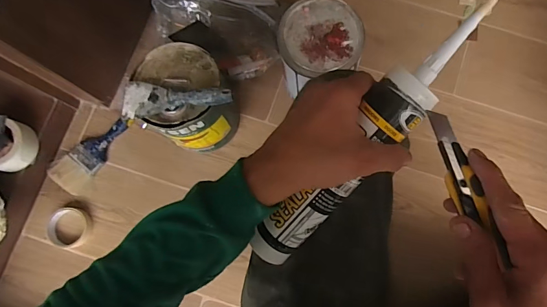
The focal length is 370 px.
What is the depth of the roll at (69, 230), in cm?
81.2
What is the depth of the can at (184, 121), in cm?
75.0
